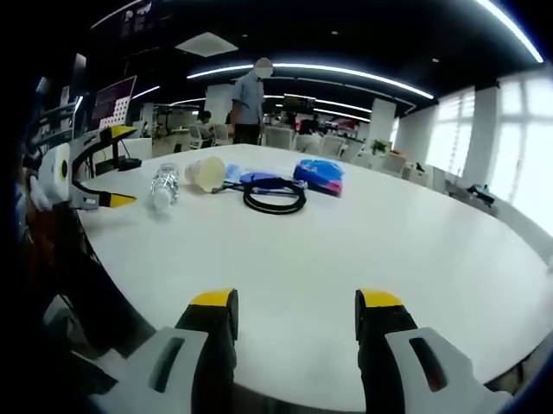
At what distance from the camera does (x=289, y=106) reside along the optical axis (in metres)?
3.315

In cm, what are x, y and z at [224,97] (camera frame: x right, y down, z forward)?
(-204.4, -353.7, 455.7)

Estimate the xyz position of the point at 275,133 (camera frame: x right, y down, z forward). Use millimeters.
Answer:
(-230, -1180, 2567)

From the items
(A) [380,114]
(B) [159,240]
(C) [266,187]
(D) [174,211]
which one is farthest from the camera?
(A) [380,114]

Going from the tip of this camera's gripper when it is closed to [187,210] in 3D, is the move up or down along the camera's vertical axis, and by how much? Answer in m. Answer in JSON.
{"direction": "up", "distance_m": 0.056}

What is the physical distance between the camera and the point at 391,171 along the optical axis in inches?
108.68

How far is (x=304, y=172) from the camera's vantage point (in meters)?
0.472

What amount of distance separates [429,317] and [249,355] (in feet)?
0.656

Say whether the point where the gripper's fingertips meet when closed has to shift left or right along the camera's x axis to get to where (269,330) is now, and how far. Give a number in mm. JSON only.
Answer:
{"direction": "left", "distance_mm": 29}

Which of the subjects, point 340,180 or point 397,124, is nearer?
point 340,180

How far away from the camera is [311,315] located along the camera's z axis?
0.150 metres

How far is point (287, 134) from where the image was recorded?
256.9 cm

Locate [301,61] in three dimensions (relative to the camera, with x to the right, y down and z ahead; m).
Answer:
(0.255, -3.639, 3.318)

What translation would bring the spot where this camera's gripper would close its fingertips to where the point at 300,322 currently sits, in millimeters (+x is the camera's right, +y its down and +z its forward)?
(-3, 44, 14)

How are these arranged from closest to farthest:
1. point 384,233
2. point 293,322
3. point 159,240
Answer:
point 293,322 < point 159,240 < point 384,233

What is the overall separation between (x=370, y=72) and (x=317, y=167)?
4473 millimetres

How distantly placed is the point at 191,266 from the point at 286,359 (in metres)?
0.139

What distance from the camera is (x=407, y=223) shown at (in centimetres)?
38.2

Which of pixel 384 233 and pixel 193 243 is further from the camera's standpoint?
pixel 384 233

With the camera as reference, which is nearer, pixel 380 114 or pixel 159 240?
pixel 159 240

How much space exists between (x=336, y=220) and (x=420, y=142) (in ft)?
17.356

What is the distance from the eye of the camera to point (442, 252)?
280 millimetres

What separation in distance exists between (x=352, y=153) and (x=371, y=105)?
11.748 ft

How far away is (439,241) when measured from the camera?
0.322m

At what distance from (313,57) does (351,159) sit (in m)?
2.772

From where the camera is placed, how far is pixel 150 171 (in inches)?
17.70

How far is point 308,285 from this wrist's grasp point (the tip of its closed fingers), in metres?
0.064
